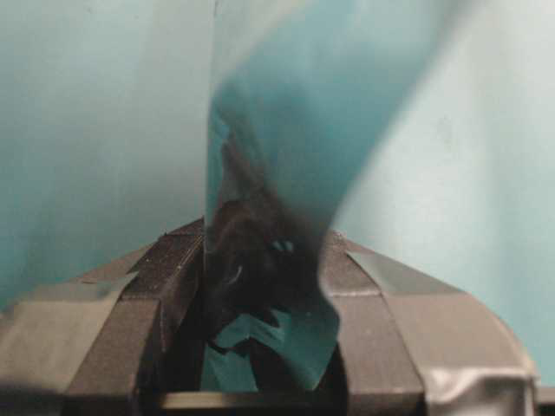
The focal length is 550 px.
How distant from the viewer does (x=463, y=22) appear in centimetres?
21.2

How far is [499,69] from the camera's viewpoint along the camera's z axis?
20.1 cm

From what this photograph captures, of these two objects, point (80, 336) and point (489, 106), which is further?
point (489, 106)

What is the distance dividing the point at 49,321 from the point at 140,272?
0.021 metres

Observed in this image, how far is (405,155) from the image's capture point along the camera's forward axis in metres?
0.182

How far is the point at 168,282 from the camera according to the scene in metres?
0.092

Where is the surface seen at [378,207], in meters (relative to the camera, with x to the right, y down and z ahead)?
(0.035, 0.001, 0.173)

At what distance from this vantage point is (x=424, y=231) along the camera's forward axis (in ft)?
0.559

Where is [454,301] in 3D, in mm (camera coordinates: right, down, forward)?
(28, 14, 81)

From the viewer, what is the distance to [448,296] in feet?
0.271

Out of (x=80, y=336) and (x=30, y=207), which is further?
(x=30, y=207)

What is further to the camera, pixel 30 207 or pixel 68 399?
pixel 30 207

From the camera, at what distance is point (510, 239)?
6.74 inches

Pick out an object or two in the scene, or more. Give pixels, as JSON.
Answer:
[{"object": "foil", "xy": [277, 156]}]

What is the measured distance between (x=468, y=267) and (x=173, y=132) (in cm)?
10.1

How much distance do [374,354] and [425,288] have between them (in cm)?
2.0

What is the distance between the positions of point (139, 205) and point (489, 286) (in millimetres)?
108

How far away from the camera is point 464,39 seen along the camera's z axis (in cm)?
20.6
